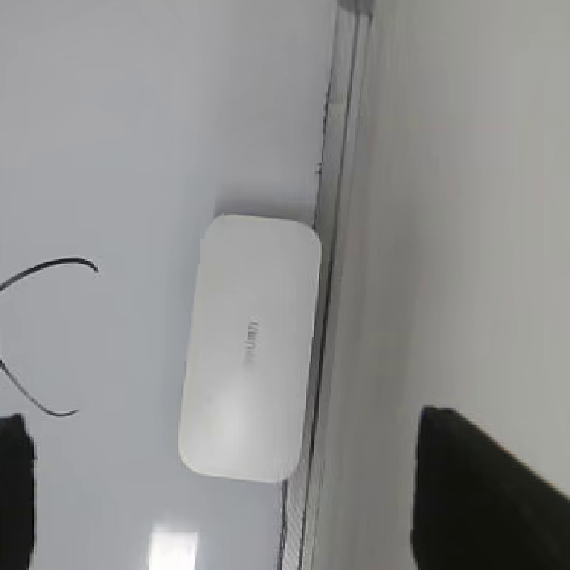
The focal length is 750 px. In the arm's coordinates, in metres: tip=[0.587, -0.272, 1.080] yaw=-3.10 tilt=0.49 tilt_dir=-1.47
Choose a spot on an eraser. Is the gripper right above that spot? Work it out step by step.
Eraser: pixel (250, 349)
Spot straight below the gripper: (226, 390)
Error right in the image ≈ 0.013 m
Error up in the image ≈ 0.021 m
Image right, in the arm's axes = (cos(yaw), sin(yaw)) = (cos(-3.10), sin(-3.10)) = (-0.999, -0.042)
Image up, in the arm's axes = (-sin(yaw), cos(yaw)) = (0.042, -0.999)
Move = error right × image right + error up × image up = 0.013 × (-0.999, -0.042) + 0.021 × (0.042, -0.999) = (-0.012, -0.022) m
New position = tip + move = (0.587, -0.272) + (-0.012, -0.022) = (0.575, -0.294) m
Distance to move = √((-0.012)² + (-0.022)²) = 0.025 m
Lined up (within 0.02 m)? 0.025 ≥ 0.02, so no
